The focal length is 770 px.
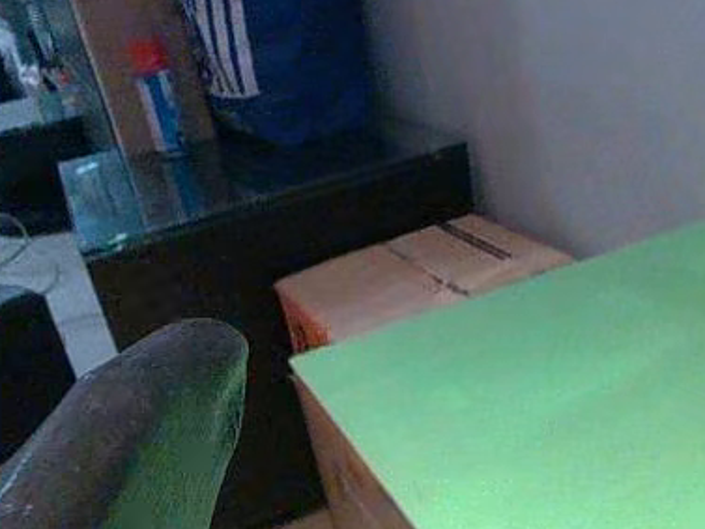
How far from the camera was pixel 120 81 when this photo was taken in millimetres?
1166

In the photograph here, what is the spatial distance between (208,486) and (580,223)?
846 millimetres

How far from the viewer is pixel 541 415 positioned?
1.585 feet

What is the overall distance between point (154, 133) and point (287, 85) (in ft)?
0.757

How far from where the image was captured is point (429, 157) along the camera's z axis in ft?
3.284

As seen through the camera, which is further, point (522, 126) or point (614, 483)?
point (522, 126)

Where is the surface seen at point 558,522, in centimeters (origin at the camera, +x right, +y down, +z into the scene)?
(11.3, 14.2, 39.8)

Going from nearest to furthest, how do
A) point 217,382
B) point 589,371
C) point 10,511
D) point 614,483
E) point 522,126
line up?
1. point 10,511
2. point 217,382
3. point 614,483
4. point 589,371
5. point 522,126

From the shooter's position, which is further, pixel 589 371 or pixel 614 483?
pixel 589 371

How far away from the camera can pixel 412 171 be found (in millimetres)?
996

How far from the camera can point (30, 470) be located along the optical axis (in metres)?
0.066

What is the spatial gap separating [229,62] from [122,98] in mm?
179

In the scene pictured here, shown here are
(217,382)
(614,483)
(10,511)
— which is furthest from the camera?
(614,483)

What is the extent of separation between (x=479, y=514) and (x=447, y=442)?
0.068m

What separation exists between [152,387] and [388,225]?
0.934 m

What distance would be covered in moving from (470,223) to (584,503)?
63.4cm

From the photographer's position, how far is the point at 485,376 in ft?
1.748

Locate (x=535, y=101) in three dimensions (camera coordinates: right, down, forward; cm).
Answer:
(21.8, -19.1, 88.8)

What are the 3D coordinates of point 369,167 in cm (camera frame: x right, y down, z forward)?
(2.4, -12.2, 98.3)

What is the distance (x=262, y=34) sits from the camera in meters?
1.080

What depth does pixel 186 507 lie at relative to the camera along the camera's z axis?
0.083 metres

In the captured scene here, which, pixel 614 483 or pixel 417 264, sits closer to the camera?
pixel 614 483

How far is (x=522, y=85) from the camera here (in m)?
0.899
